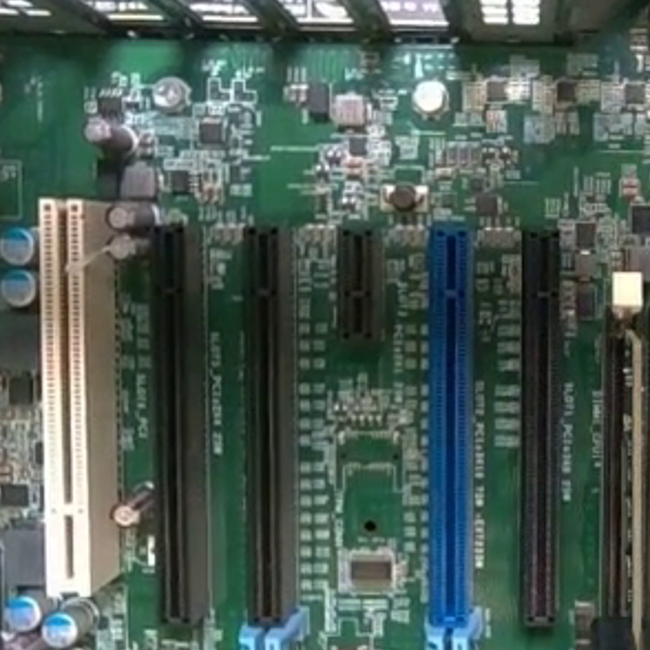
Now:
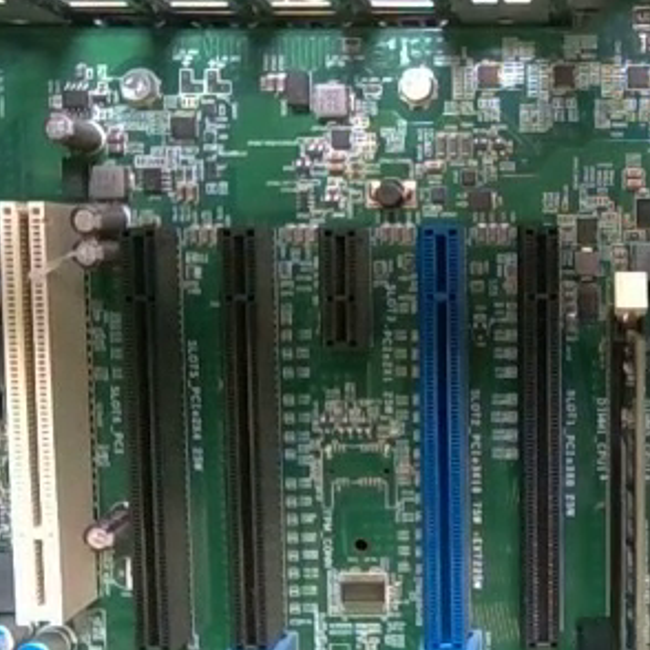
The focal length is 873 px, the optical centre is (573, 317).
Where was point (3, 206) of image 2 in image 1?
[43, 203]
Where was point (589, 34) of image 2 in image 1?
[590, 53]
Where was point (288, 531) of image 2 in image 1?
[302, 512]
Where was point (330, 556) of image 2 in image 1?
[341, 536]
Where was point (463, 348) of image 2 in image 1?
[470, 342]
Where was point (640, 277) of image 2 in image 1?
[635, 278]
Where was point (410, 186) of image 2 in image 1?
[422, 191]
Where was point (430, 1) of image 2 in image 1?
[444, 20]
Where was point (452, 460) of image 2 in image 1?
[458, 447]
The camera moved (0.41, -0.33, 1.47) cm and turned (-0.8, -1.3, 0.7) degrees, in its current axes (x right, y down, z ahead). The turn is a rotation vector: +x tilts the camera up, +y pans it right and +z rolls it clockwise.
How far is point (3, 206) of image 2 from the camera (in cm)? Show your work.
Same point in image 1: (43, 203)
Lens distortion: too large to triangulate
Depth ≈ 17.0 cm
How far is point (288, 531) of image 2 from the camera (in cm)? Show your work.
Same point in image 1: (302, 512)
Lens distortion: small
Without the rotation = (302, 512) rotated by (0.8, 1.3, -0.7) degrees = (327, 501)
Disparity in x = 327 - 288 = 39 px
Pixels from centre = 327 - 573 = -246 px
Depth = (focal length * move right - pixels from centre * move ahead) / disparity = (873 * 0.41 - (-246) * 1.47) / 39 = (357.93 - (-361.62)) / 39 = 719.55 / 39 = 18.4 cm
